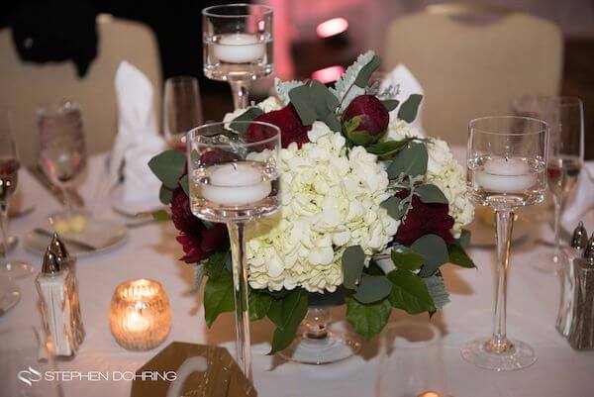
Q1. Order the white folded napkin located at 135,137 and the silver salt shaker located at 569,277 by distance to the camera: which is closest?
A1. The silver salt shaker

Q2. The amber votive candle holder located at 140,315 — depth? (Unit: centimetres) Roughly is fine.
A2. 146 cm

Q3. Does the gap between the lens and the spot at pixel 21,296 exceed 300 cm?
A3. No

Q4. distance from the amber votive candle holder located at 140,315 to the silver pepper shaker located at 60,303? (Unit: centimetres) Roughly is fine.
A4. 9 cm

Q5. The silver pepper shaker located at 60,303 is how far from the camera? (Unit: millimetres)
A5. 1451 mm

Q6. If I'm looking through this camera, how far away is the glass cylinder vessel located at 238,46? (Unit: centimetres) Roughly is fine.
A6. 161 cm

